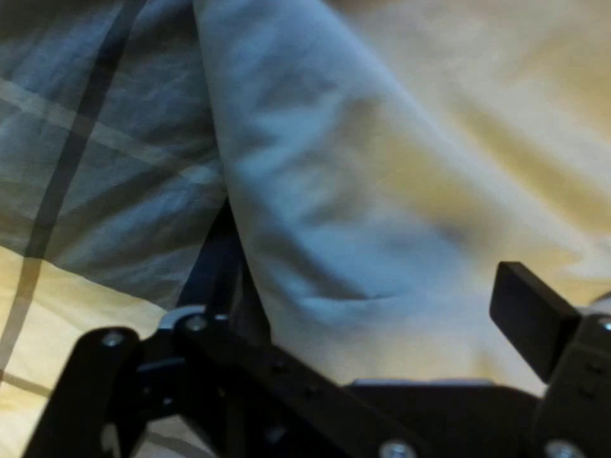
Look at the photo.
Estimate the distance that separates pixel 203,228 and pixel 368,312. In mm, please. 93 mm
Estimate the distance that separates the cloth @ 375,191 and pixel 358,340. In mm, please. 67 mm
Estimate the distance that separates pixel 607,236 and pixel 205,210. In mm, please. 188 mm
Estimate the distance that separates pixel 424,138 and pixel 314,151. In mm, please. 46 mm
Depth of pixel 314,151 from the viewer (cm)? 20.0 cm
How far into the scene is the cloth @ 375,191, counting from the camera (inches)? 8.0 in
